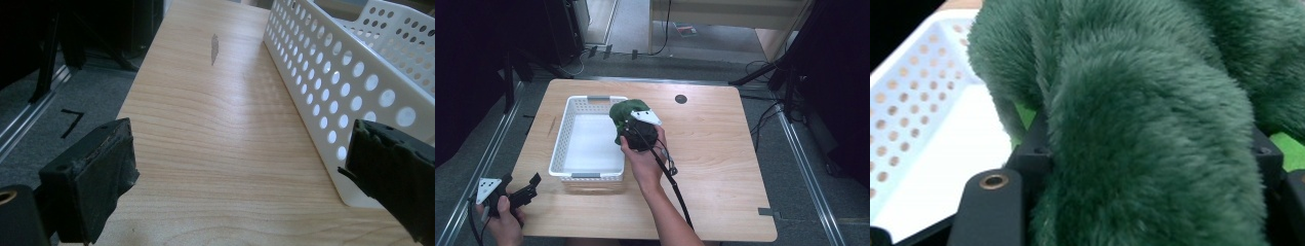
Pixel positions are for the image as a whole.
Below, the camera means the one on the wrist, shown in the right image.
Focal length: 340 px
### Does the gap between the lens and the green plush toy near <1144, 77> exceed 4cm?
yes

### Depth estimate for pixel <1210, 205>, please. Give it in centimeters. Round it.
Roughly 6cm.

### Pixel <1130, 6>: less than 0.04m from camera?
no

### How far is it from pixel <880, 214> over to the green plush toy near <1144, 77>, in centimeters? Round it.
Estimated: 28cm.

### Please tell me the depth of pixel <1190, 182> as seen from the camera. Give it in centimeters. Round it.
The depth is 6cm.

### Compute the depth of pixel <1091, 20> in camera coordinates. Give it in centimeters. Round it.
About 8cm from the camera.

